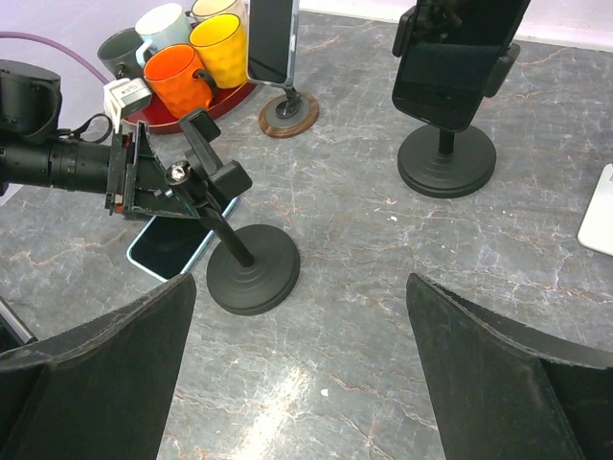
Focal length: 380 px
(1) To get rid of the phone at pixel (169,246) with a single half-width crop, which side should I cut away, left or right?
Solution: Left.
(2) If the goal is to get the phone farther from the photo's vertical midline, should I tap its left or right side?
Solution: Right.
